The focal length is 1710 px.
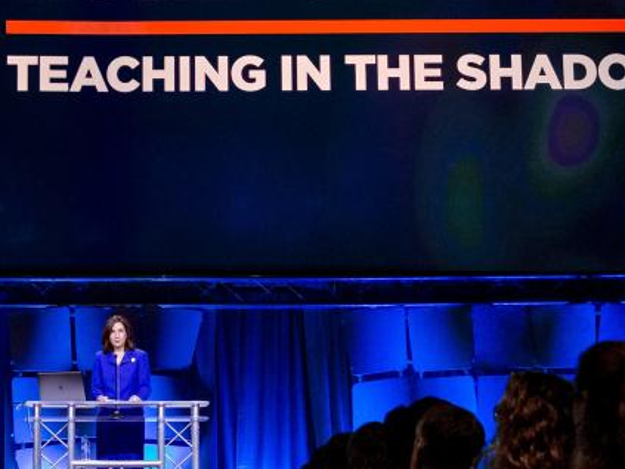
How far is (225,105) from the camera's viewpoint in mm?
7990

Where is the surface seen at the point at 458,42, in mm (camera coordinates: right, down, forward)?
(680, -903, 8166)

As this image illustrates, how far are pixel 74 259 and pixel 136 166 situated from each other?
1.72 feet

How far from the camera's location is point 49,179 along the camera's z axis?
784cm

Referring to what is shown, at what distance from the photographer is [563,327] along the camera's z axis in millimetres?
9781

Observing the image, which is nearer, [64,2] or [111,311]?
[64,2]

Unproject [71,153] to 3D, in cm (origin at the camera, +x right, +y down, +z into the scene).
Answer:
(-111, -38, 788)

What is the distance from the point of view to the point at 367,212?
26.3ft

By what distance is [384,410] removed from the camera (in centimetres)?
1040

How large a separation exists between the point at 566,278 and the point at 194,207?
7.42 ft

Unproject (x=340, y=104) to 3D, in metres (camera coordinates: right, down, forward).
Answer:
(0.13, -0.61, 8.04)

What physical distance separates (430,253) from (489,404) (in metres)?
2.06

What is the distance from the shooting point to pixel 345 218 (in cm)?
801

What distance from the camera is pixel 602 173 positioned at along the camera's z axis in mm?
8118

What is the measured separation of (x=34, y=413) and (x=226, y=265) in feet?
7.22

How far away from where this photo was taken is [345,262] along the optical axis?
7983 millimetres

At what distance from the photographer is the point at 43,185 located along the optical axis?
7.84 metres

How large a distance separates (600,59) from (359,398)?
3105mm

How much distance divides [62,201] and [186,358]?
2877mm

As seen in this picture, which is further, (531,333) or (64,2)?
(531,333)
